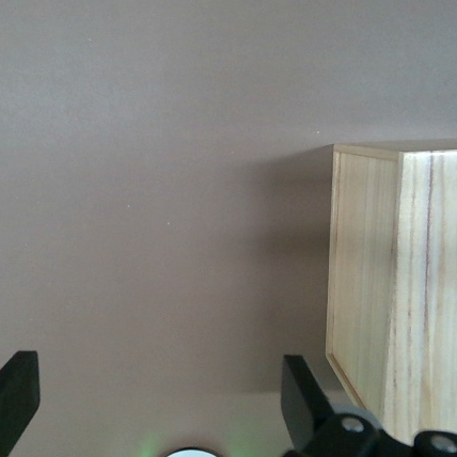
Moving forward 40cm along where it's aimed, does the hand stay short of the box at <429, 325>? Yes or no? no
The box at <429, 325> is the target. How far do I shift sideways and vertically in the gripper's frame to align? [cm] right by 27.0cm and down by 7.2cm
